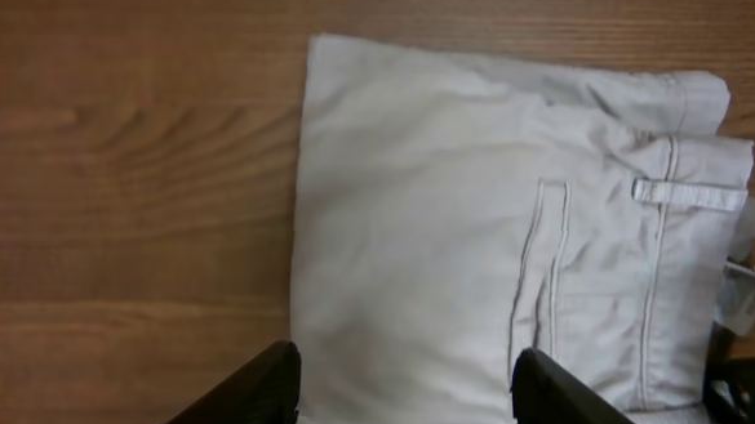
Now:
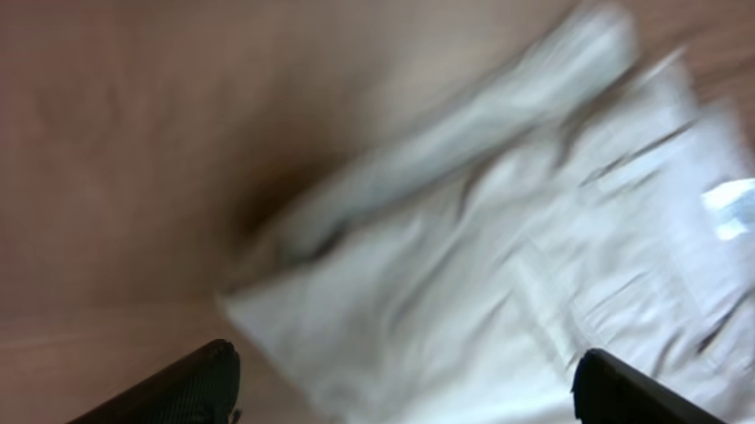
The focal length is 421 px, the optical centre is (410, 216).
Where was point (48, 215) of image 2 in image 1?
[65, 194]
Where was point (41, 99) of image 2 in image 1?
[80, 92]
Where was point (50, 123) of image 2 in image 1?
[84, 113]
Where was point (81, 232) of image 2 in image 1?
[91, 213]
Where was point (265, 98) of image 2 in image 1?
[273, 116]
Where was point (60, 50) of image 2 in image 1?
[104, 53]
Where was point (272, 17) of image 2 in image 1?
[291, 47]
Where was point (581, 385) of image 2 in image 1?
on the gripper
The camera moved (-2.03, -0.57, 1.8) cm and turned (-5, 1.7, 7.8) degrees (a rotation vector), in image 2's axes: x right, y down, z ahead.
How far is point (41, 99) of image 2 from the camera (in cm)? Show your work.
Same point in image 1: (80, 92)
Lens distortion: small
Without the rotation = (80, 92) rotated by (5, -1.7, -7.8) degrees = (33, 97)
Disparity in x = 33 - 41 = -8 px, too small to triangulate
Depth by eye: about 22.2 cm
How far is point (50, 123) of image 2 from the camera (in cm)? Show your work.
Same point in image 1: (84, 113)
Lens distortion: small
Without the rotation = (84, 113) rotated by (5, -1.7, -7.8) degrees = (42, 119)
Disparity in x = 42 - 50 = -8 px, too small to triangulate
Depth by eye: about 22.4 cm
